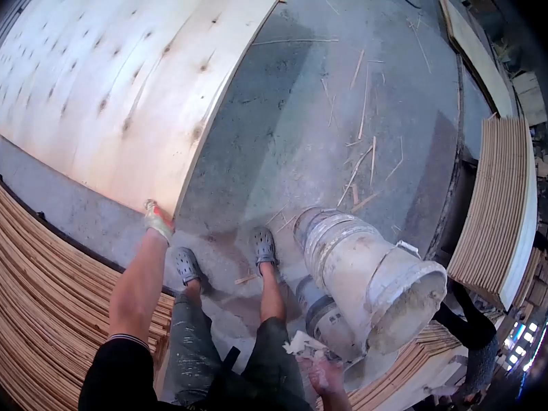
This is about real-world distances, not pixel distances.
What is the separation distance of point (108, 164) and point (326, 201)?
3.411 ft

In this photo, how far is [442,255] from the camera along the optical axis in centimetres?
129.6

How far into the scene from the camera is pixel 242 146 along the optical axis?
1.00 m

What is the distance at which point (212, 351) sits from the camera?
1.684 feet

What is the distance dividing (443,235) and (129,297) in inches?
76.99

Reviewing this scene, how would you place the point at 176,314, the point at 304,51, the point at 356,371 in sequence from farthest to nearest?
the point at 304,51, the point at 356,371, the point at 176,314

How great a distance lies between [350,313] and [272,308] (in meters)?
0.43

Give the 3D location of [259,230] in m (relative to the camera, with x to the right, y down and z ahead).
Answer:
(-0.071, 0.126, 1.049)

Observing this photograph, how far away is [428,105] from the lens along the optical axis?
1.18 metres

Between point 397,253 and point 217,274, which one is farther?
point 217,274

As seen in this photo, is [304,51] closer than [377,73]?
Yes

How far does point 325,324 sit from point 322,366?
1.768ft

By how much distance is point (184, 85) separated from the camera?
0.54 m

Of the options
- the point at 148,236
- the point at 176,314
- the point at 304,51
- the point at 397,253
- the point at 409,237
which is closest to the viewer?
the point at 148,236

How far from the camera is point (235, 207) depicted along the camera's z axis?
105.8cm

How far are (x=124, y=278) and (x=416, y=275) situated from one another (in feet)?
2.05

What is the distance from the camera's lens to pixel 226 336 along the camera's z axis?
1.17m

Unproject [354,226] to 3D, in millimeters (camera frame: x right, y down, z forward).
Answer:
(291, 73, 716)

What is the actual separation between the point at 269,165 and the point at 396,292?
838 millimetres

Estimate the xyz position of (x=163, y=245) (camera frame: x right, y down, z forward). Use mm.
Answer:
(-277, 100, 470)

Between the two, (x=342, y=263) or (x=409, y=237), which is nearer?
(x=342, y=263)

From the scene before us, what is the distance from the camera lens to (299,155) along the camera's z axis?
106.3 centimetres

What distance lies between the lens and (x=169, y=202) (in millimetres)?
591
